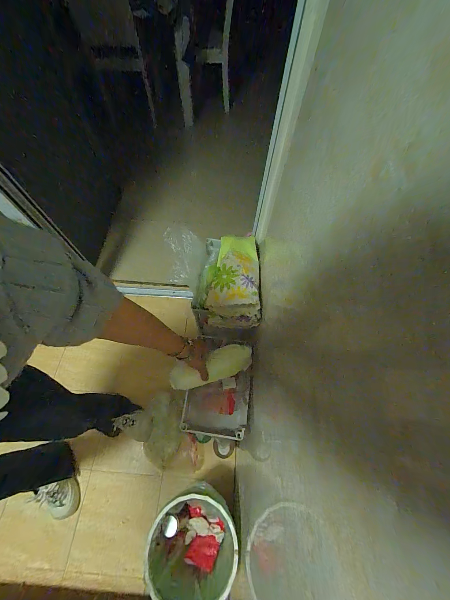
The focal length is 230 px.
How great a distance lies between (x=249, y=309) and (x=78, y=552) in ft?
3.684

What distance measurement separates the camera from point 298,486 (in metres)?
0.854

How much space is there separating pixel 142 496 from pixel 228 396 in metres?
0.659

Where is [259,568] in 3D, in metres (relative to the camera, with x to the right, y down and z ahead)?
(0.111, 0.855, 0.724)

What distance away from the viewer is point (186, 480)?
92.0 cm

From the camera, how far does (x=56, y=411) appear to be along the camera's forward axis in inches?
35.38

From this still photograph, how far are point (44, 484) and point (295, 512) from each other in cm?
91.6

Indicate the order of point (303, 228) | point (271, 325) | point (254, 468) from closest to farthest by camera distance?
point (303, 228) → point (271, 325) → point (254, 468)

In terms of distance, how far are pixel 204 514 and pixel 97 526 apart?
0.438 meters

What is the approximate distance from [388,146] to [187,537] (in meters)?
1.266

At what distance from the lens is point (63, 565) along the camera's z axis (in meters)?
0.836

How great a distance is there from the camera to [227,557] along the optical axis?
730mm

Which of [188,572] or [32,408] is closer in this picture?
[188,572]

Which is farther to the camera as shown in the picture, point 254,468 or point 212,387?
point 254,468

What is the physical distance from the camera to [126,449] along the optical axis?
1002mm

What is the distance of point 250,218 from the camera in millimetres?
681

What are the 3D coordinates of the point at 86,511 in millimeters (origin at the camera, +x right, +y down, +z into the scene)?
(-535, 820, 881)

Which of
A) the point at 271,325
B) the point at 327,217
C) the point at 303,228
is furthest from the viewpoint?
the point at 271,325

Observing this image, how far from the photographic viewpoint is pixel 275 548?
2.476ft

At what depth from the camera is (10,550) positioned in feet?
2.744

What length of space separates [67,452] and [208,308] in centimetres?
87.6

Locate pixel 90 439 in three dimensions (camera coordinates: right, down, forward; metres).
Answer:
(-0.596, 0.618, 1.011)

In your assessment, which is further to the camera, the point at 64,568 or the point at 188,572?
the point at 64,568
